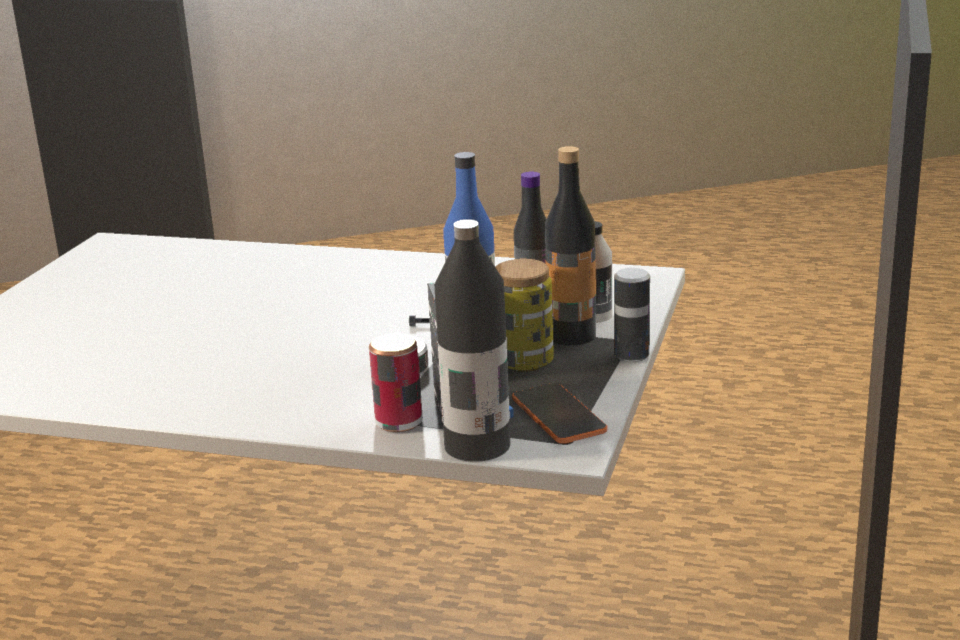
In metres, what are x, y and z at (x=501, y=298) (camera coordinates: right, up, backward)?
(0.027, 0.027, -1.641)

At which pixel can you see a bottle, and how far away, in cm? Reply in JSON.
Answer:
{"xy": [571, 257], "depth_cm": 196.2}

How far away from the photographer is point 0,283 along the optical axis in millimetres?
4501

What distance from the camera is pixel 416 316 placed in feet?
7.07

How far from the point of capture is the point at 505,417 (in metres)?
1.71

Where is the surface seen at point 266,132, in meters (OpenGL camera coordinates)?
(-0.741, 0.651, -4.559)

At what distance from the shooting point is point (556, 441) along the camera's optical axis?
1741mm

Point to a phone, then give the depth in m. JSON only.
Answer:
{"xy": [559, 413], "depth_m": 1.800}

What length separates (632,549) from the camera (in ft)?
9.35

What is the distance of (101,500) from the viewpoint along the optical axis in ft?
10.30

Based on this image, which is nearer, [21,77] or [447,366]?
[447,366]

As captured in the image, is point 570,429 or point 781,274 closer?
point 570,429

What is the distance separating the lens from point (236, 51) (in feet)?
14.53

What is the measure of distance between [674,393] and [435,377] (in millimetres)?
1797

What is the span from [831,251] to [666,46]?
3.317 ft

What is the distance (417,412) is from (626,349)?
35.1 cm

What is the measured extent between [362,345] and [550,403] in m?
0.37

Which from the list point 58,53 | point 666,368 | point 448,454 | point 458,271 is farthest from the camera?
point 58,53

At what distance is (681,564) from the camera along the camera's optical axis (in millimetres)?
2790
